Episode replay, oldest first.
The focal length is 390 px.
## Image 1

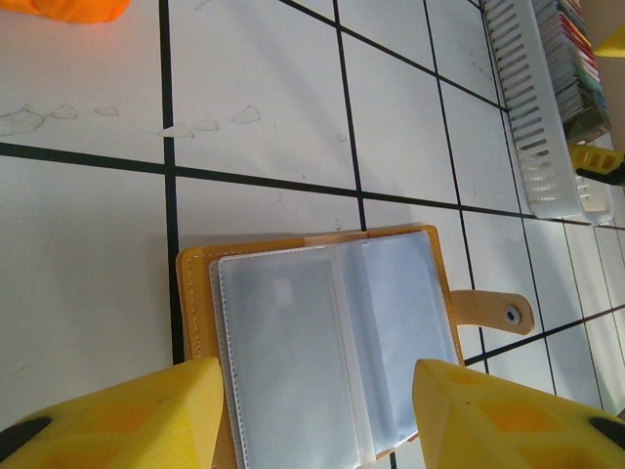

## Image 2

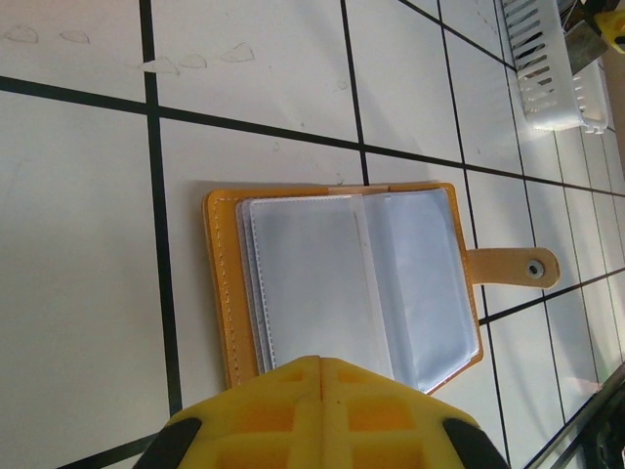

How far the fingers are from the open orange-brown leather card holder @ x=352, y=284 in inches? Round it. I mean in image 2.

3 inches

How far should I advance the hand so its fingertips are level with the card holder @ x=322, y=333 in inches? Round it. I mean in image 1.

2 inches

